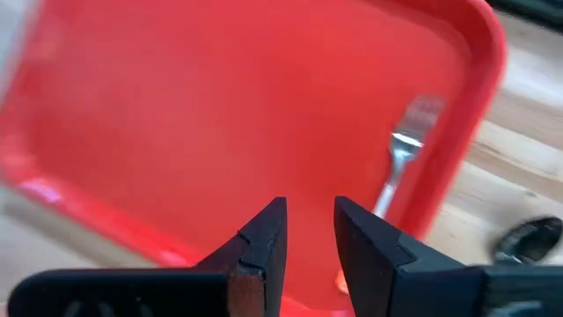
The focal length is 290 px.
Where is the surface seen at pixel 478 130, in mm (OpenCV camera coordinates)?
(185, -27, 272)

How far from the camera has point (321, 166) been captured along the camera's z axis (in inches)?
11.38

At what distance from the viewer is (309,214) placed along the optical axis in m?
0.291

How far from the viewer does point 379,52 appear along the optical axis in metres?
0.281

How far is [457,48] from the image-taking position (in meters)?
0.272

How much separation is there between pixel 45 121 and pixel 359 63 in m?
0.354

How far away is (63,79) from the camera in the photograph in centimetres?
31.9

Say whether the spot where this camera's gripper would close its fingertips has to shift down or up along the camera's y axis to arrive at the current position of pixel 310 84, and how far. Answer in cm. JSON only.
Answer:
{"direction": "up", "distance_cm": 9.5}

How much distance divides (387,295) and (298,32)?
0.909 ft

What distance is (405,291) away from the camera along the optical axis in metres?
0.056

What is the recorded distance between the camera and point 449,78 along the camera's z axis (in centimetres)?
27.3

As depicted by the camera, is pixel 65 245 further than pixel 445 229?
Yes

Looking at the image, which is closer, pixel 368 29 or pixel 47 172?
pixel 368 29

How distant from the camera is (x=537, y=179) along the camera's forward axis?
0.267 m

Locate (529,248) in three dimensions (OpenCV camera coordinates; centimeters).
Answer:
(21.6, 8.0, 25.2)

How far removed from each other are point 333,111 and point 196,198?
6.71 inches

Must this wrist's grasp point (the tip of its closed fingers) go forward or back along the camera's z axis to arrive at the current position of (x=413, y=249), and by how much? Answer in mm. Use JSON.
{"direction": "back", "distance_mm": 43}

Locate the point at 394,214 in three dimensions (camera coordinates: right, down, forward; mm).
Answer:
(105, 54, 278)

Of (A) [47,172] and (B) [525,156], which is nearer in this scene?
(B) [525,156]

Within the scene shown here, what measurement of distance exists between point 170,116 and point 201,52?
0.076 metres

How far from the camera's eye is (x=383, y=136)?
0.281 m

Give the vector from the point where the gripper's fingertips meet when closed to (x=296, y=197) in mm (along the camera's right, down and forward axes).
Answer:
(-1, 21, 183)

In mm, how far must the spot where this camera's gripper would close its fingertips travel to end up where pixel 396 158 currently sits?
192

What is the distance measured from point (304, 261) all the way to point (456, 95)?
8.68 inches
